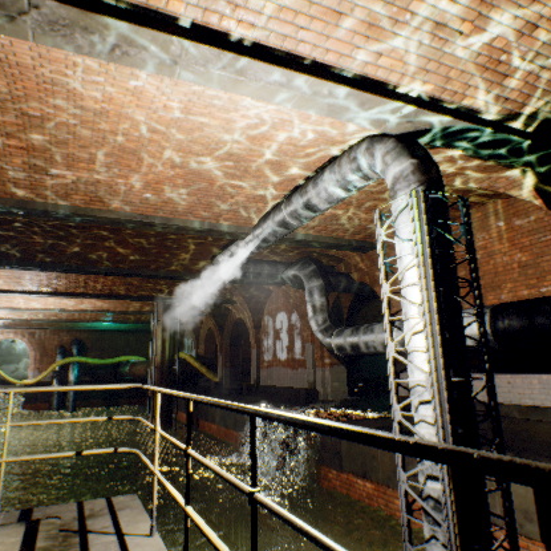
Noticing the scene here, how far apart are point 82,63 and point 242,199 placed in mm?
4251

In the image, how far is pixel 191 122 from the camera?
564cm

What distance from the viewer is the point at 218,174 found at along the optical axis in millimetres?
7304

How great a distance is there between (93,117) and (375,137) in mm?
3745

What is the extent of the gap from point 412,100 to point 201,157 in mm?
3383

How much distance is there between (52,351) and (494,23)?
36.2m

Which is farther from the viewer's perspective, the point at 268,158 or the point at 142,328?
the point at 142,328

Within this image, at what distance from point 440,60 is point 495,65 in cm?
68

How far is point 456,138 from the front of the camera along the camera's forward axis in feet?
17.8

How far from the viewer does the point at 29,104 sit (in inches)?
205

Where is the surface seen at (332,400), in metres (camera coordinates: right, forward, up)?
(1.84, 14.06, -4.02)

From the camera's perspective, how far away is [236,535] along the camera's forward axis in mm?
14667

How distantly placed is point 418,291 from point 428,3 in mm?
2715

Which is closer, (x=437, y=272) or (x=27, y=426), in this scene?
(x=437, y=272)

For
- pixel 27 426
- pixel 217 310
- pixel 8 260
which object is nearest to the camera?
pixel 8 260

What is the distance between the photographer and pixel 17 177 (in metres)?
6.81

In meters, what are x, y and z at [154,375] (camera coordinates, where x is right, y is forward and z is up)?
(-5.55, 19.63, -4.51)

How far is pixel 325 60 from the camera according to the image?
13.6 ft

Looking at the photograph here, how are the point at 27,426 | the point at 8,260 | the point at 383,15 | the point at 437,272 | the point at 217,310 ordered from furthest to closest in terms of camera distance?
the point at 27,426 → the point at 217,310 → the point at 8,260 → the point at 437,272 → the point at 383,15

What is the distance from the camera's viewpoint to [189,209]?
27.1 ft

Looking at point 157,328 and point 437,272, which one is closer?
point 437,272

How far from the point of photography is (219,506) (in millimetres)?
16389

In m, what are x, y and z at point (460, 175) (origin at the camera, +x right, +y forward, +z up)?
(3.26, 7.50, 1.78)
